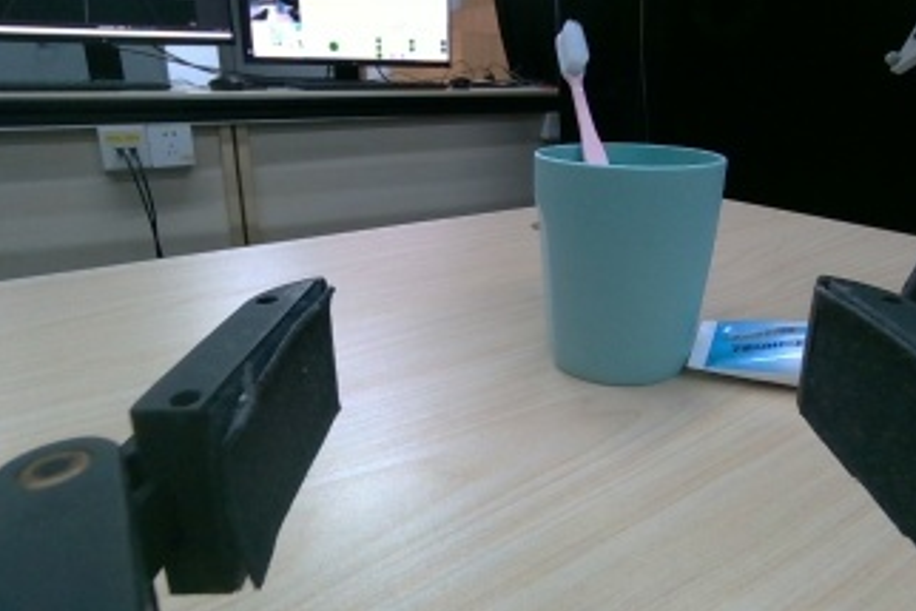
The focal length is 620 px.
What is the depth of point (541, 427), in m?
0.249
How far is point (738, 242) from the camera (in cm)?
52.1
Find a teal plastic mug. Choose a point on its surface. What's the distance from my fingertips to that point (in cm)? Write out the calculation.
Where the fingertips would meet: pixel (558, 314), depth ~ 11.4 cm
Teal plastic mug: pixel (630, 211), depth ~ 24.8 cm
Forward = object depth - fingertip depth = 24.8 - 11.4 = 13.4 cm
Right of the fingertips ~ 4.0 cm
Down from the fingertips ~ -3.2 cm
Straight-line distance = sqrt(forward**2 + right**2 + down**2) = sqrt(13.4**2 + 4.0**2 + (-3.2)**2) = 14.3 cm
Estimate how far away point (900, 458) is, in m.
0.076
